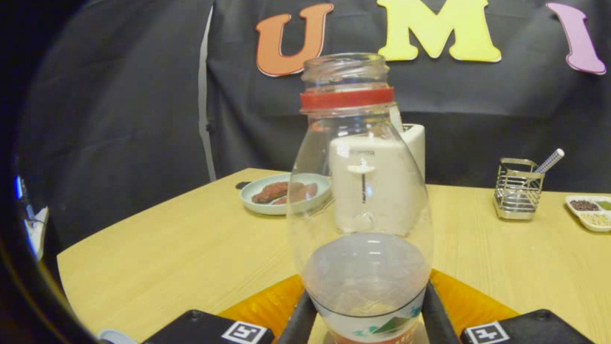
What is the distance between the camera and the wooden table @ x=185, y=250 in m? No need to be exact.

Approximately 0.36 m

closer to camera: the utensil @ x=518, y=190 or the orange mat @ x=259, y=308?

The orange mat

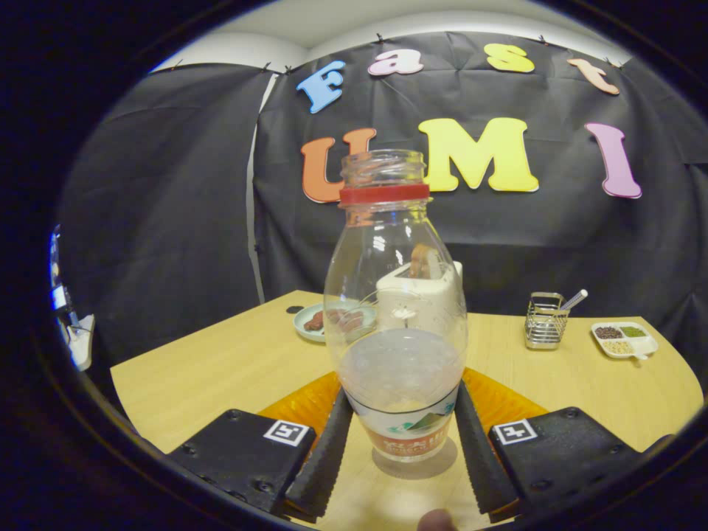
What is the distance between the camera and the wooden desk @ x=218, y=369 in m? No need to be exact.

Approximately 0.40 m

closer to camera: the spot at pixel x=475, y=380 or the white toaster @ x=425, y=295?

The white toaster @ x=425, y=295

